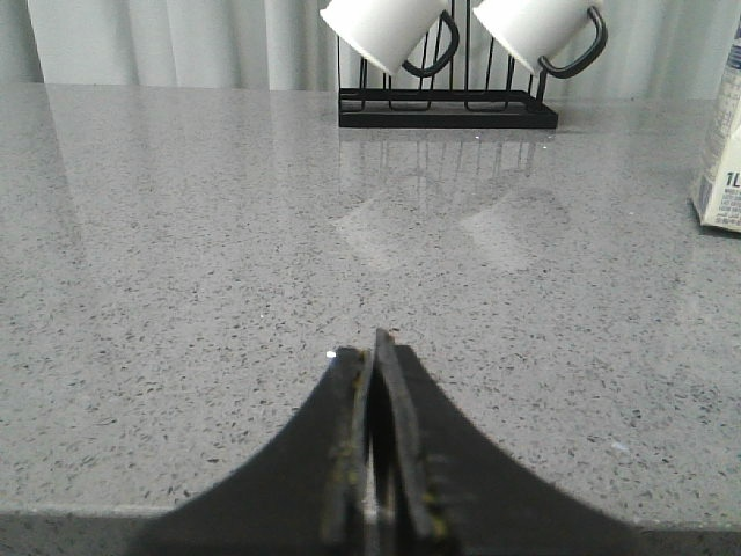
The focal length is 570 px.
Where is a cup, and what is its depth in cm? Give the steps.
Position in the image: (534, 29)
Endpoints: (496, 39), (606, 39)
Apparent span = 606 − 496 = 110 px
Actual span ≈ 9.5 cm
Depth = focal length × actual span / apparent span = 570 × 9.5 / 110 = 49.2 cm
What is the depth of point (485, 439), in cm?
8.1
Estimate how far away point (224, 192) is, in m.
0.409
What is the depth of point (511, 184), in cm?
43.5
